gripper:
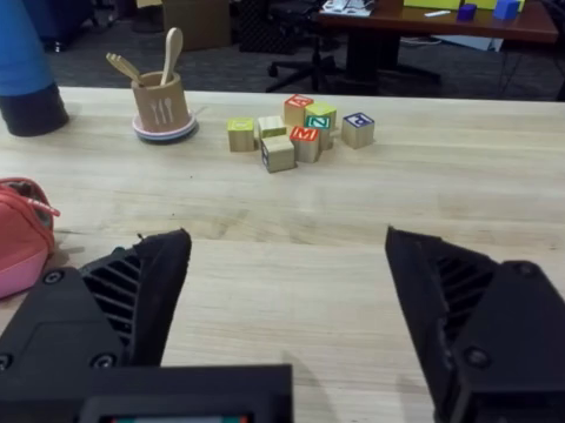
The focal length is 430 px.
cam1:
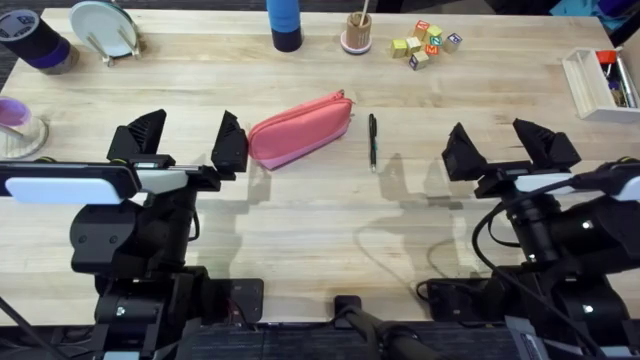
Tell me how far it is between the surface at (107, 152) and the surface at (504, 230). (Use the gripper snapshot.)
17.7 inches

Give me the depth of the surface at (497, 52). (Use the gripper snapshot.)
118.2 inches

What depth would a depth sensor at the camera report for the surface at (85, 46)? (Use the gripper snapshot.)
124.2 inches

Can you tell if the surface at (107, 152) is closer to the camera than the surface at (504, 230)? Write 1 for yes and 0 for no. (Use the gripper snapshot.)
0

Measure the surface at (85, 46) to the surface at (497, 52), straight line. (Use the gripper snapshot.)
116.8 inches

